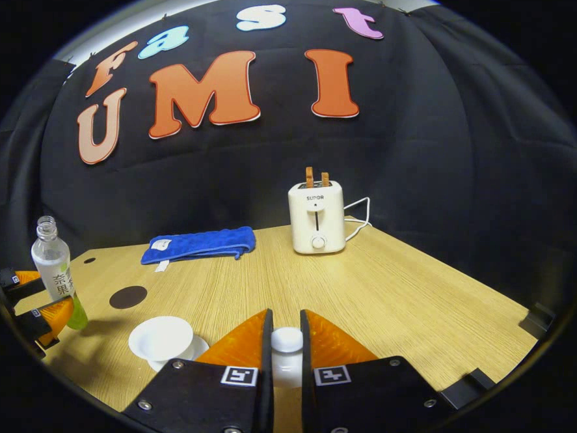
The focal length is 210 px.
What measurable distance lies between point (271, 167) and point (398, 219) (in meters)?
0.503

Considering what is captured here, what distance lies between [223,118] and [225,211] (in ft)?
1.148

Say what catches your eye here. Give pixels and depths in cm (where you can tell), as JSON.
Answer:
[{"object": "coaster", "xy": [128, 297], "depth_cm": 31.3}, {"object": "blue towel", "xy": [199, 243], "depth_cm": 55.9}, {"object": "lid", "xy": [287, 348]}, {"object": "cup", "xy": [161, 338]}, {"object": "toaster", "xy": [317, 216], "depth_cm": 45.6}, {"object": "counter", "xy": [373, 293], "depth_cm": 29.7}]

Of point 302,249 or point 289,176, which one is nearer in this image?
point 302,249

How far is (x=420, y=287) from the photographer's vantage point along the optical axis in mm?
279

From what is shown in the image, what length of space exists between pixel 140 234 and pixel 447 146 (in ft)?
3.751

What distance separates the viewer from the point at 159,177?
1.948ft

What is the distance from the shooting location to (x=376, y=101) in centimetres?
58.1

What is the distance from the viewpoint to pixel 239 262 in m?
0.485

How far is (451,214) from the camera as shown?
0.555 m

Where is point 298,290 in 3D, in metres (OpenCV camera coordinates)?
(0.018, 0.146, 0.343)

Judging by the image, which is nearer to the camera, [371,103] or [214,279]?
[214,279]

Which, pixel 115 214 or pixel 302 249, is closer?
pixel 302 249

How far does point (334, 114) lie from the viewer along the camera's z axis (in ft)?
1.962

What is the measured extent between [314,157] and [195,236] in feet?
1.573

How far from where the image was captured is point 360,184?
70.5cm

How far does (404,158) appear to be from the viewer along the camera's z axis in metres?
0.632

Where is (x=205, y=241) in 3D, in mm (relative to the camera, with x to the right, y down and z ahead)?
(-241, 81, 572)
